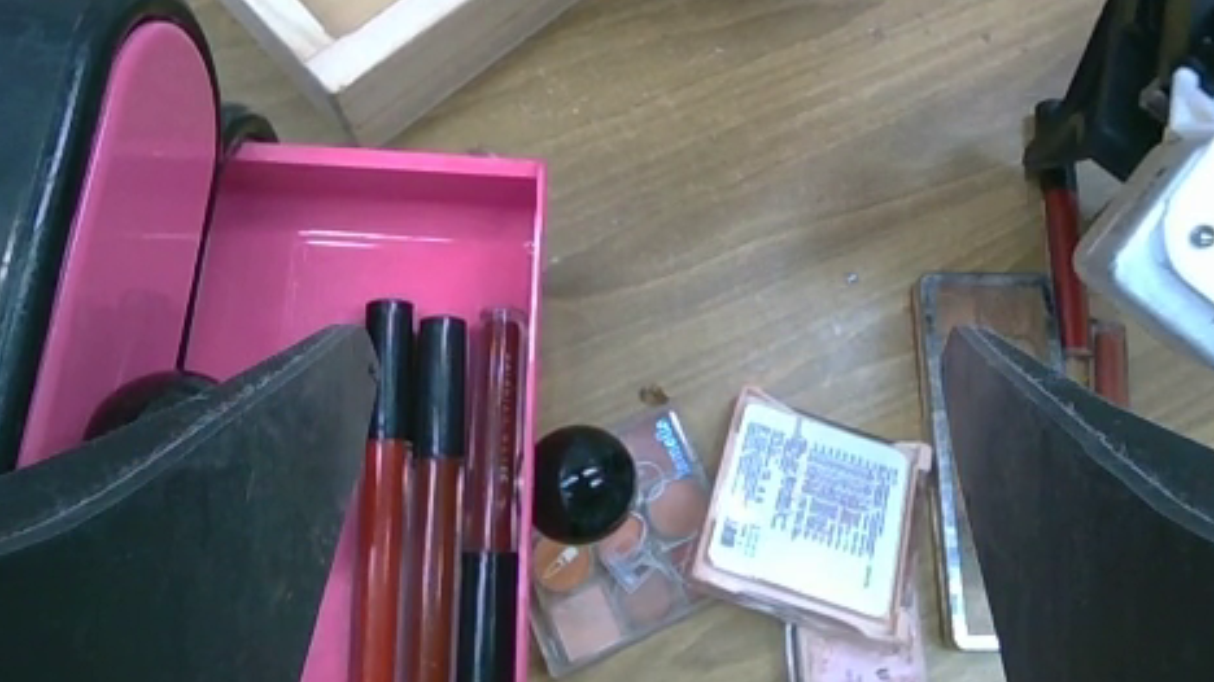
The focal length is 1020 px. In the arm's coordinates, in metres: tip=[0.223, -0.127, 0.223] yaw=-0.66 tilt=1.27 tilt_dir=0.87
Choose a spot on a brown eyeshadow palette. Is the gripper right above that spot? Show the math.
Brown eyeshadow palette: at (603, 597)
Spot straight below the gripper: (628, 474)
Error right in the image: about -0.005 m
Error up in the image: about -0.026 m
Image right, in the arm's axes = (cos(yaw), sin(yaw)) = (cos(-0.66), sin(-0.66)) = (0.790, -0.613)
Image up, in the arm's axes = (-sin(yaw), cos(yaw)) = (0.613, 0.790)
Move = error right * image right + error up * image up = -0.005 * (0.790, -0.613) + (-0.026) * (0.613, 0.790) = (-0.020, -0.017) m
New position = tip + move = (0.223, -0.127) + (-0.020, -0.017) = (0.203, -0.144) m
Distance to move = sqrt((-0.020)^2 + (-0.017)^2) = 0.026 m
Lined up (within 0.02 m)? 0.026 >= 0.02, so no
